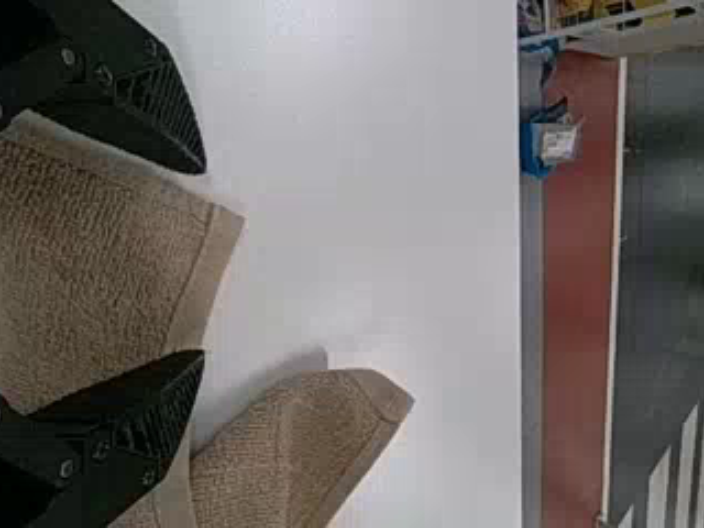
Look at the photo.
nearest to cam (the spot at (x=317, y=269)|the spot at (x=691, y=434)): The spot at (x=317, y=269)
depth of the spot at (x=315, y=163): 9.6 inches
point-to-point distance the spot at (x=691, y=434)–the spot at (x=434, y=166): 222.0 inches
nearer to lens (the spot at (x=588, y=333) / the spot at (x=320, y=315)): The spot at (x=320, y=315)
